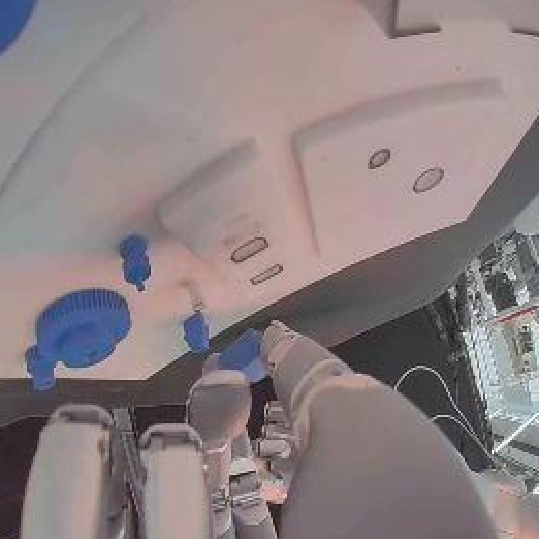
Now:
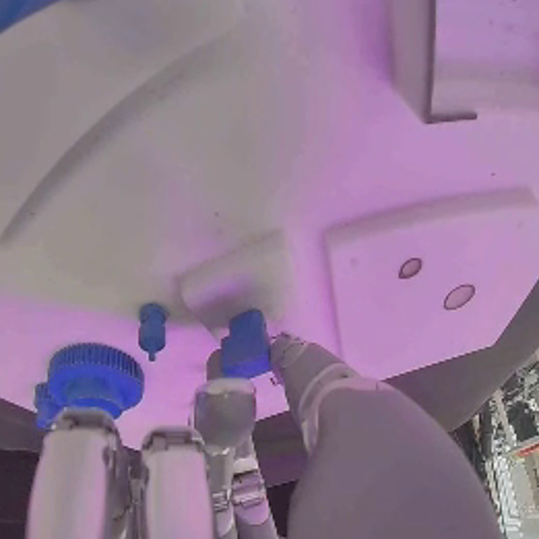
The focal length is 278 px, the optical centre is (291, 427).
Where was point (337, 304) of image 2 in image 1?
[310, 199]
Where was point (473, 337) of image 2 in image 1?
[445, 215]
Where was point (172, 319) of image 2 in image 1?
[152, 244]
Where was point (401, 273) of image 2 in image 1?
[371, 164]
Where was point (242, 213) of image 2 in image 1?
[214, 133]
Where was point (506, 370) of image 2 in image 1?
[482, 242]
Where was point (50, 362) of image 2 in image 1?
[38, 323]
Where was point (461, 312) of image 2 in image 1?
[431, 194]
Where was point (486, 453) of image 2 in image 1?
[464, 323]
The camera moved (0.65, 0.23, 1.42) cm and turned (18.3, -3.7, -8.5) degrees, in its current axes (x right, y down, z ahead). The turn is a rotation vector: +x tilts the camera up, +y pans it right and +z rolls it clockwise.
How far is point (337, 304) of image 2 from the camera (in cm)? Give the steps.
Same point in image 1: (310, 199)
Lens distortion: too large to triangulate
Estimated depth ≈ 13.9 cm
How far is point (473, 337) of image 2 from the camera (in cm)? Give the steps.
Same point in image 1: (445, 215)
Lens distortion: too large to triangulate
Estimated depth ≈ 20.1 cm
